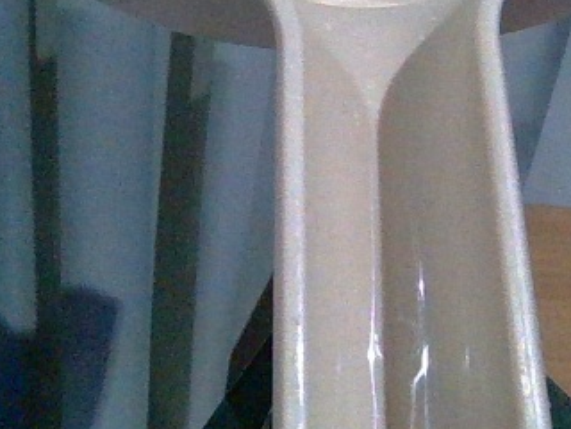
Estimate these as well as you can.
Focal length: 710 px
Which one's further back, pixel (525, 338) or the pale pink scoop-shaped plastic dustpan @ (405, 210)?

the pale pink scoop-shaped plastic dustpan @ (405, 210)

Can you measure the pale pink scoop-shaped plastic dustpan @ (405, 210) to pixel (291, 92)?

approximately 2.3 centimeters

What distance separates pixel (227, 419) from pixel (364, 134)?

approximately 4.4 centimeters

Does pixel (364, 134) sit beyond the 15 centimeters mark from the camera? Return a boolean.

false

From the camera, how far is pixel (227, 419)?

approximately 7.9 centimeters

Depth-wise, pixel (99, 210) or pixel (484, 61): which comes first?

pixel (484, 61)

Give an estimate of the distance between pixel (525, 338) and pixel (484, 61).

approximately 3.2 centimeters

